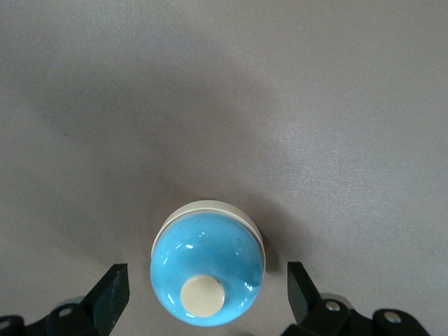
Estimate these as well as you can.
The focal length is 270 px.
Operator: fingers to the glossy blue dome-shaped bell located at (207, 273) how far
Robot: Around 45 millimeters to the glossy blue dome-shaped bell located at (207, 273).
